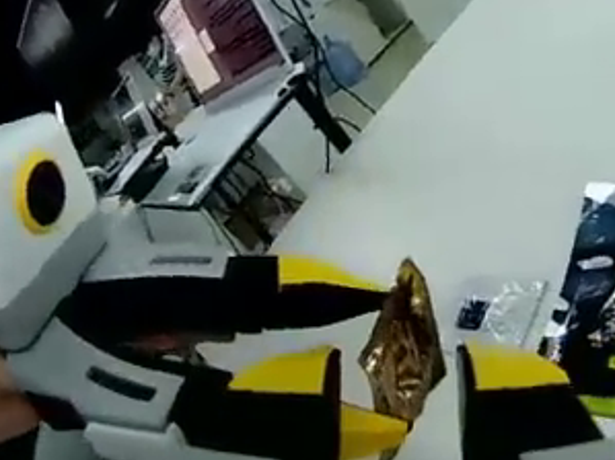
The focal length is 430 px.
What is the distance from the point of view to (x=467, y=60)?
21.84 inches

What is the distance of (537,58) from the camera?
0.427 meters

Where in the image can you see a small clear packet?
(502, 311)

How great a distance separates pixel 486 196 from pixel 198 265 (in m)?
0.258

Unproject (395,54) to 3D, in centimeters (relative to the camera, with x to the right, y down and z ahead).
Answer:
(71.7, -147.4, 336.0)

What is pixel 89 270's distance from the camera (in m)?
0.167

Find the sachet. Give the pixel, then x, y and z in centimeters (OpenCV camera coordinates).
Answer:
(406, 352), at (3.1, 4.2, 13.8)

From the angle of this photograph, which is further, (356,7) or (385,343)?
(356,7)

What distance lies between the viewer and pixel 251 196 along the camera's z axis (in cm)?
230.5

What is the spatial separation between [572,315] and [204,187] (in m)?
0.414

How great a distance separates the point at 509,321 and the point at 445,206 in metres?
0.150

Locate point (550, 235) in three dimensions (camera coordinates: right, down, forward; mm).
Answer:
(164, 8, 264)

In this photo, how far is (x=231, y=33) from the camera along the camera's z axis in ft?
2.041

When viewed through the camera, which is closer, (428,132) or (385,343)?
(385,343)

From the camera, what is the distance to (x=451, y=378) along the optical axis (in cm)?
25.1

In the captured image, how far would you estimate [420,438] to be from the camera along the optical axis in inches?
9.29

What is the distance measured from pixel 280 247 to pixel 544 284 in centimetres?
35.4

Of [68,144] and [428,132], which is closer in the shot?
[68,144]

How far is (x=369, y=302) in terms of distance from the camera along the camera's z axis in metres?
0.175
